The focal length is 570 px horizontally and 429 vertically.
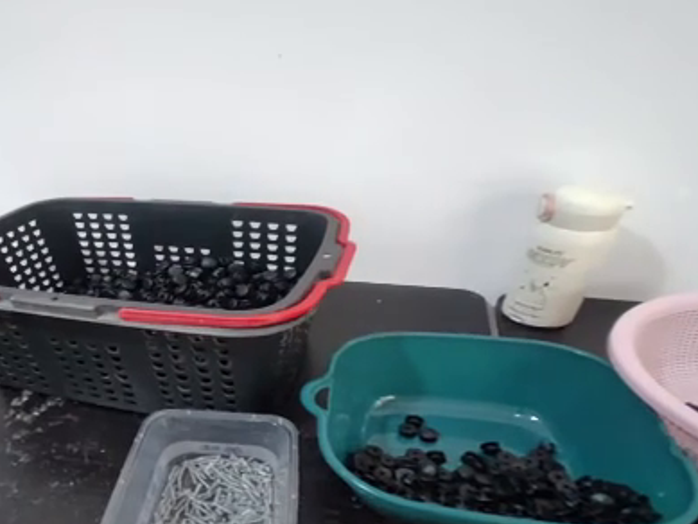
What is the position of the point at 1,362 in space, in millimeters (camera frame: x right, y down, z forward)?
(-319, 121, 462)

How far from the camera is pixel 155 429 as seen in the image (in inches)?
15.34

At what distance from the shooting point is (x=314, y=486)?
1.371ft

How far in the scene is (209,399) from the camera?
0.442 meters

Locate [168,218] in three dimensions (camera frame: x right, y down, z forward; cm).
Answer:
(-18.5, -6.1, 57.9)

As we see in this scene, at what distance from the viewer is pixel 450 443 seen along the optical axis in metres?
0.478

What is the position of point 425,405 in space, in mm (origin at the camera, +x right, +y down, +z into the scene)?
(63, 164, 510)

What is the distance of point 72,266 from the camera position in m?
0.622

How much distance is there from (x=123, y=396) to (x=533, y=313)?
1.430 feet

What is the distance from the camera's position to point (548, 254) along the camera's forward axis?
62.5cm

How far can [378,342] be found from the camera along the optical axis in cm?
49.8

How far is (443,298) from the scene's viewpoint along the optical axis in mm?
740

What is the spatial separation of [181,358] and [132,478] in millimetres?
119

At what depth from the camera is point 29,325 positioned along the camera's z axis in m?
0.419
